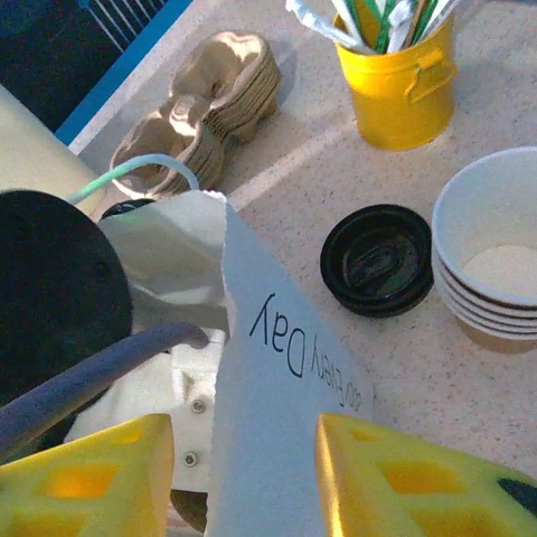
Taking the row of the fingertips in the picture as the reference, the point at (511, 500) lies below it.
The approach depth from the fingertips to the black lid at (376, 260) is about 25.9 cm.
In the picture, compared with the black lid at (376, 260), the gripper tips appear lower.
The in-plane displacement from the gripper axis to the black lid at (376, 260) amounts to 11.2 cm right and 7.7 cm down.
